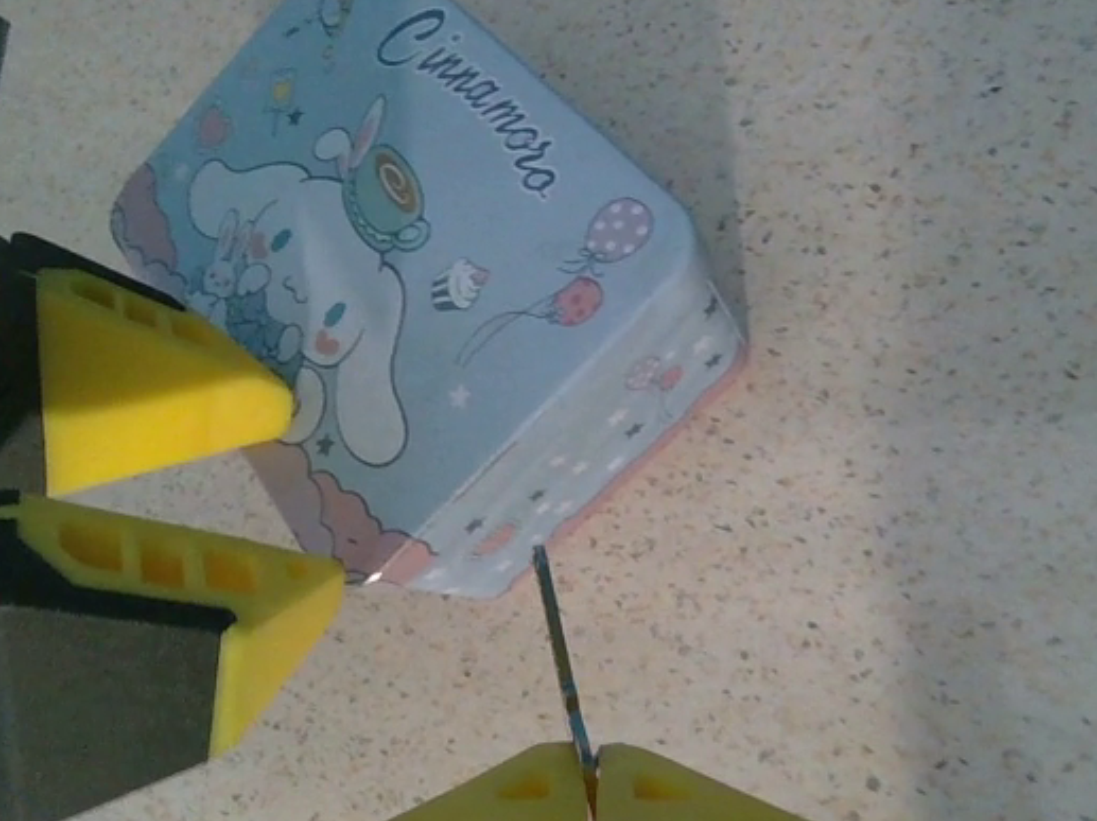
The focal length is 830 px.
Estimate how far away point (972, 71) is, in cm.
24.9
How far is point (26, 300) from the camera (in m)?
0.18
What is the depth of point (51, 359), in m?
0.19
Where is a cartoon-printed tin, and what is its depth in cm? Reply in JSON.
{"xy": [482, 302], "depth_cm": 20.8}
